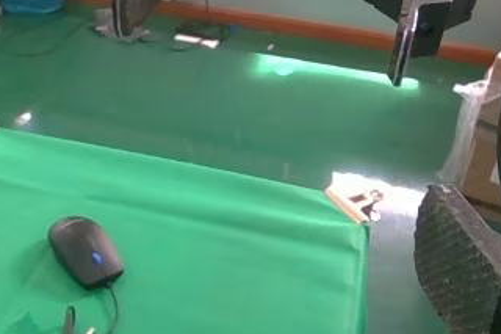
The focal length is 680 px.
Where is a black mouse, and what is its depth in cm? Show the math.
Position in the image: (85, 251)
Edges: (63, 267), (107, 235)
Span in pixels = sqrt((107 - 63)**2 + (267 - 235)**2) = 54 px
Actual span ~ 5.9 cm
Distance = focal length * actual span / span in pixels = 680 * 5.9 / 54 = 74.3 cm
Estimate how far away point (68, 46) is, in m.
3.36
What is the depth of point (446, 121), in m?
2.79
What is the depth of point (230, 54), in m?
3.30
